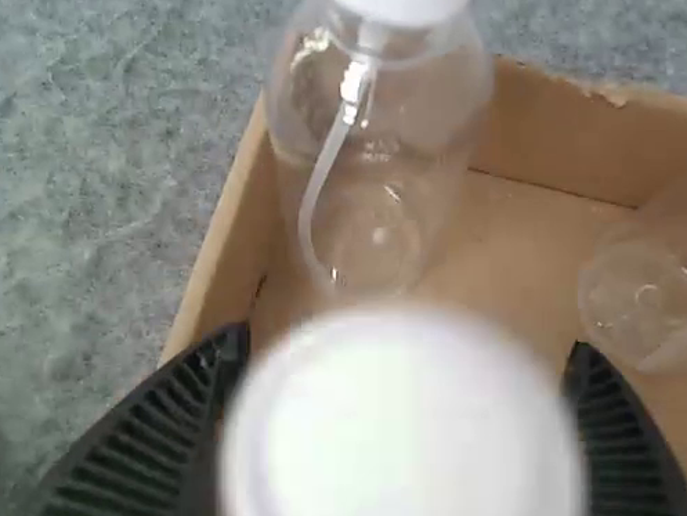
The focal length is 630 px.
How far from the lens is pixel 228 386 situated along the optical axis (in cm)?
11.3

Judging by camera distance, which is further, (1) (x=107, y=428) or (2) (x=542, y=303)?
(2) (x=542, y=303)

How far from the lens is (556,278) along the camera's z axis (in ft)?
0.756

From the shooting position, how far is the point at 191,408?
10.3 centimetres

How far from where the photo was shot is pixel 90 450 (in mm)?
89

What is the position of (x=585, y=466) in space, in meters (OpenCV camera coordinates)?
(0.034, 0.030, 0.093)

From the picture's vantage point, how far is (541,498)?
88mm

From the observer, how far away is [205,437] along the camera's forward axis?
9.8 cm

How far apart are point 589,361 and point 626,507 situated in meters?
0.034

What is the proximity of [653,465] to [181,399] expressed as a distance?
7.1cm

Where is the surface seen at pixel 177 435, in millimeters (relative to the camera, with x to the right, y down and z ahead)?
(-26, 27, 97)

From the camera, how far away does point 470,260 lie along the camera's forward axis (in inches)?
9.13

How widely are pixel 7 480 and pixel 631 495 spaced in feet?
0.616

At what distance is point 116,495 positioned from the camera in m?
0.086

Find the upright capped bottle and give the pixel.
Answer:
(376, 118)
